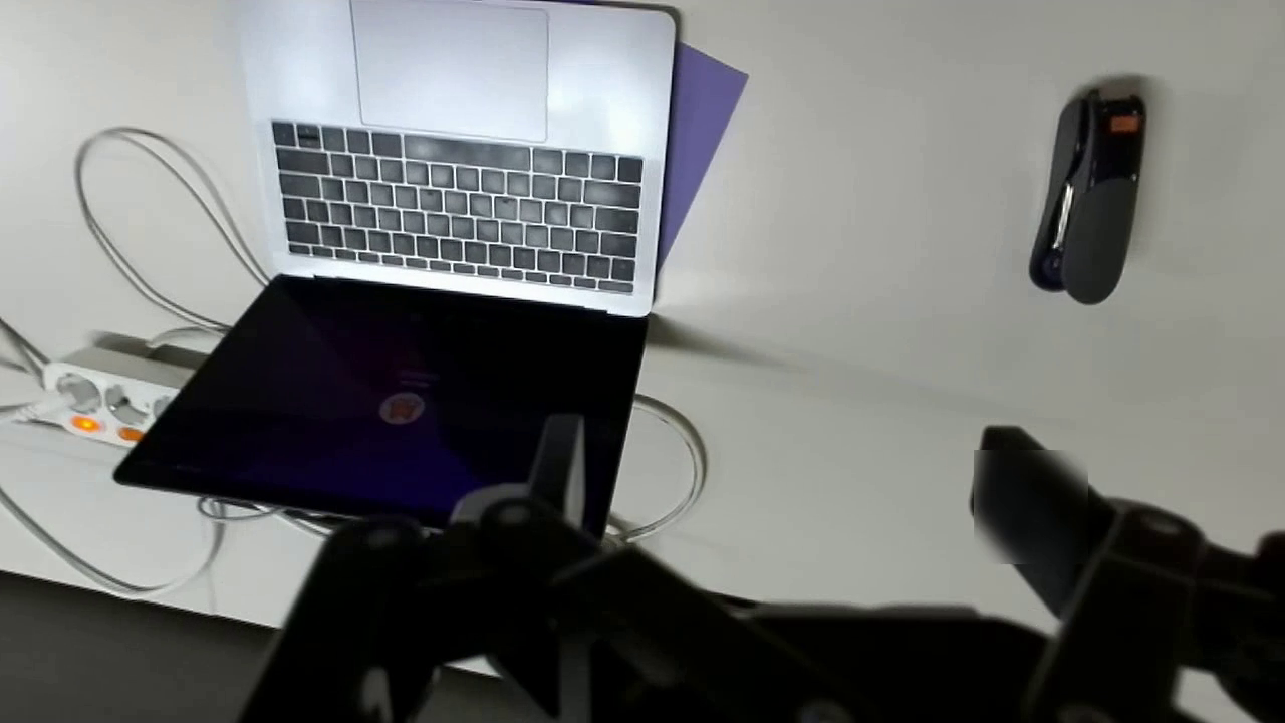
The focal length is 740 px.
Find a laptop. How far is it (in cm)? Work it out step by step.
Location: (462, 116)
Edge pixels: (254, 129), (664, 165)
Span in pixels = sqrt((664 - 254)^2 + (165 - 129)^2) = 412 px
True span ≈ 30.7 cm
Distance = focal length * true span / span in pixels = 740 * 30.7 / 412 = 55.1 cm
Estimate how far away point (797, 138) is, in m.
0.514
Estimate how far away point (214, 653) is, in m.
0.794
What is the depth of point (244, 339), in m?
0.538
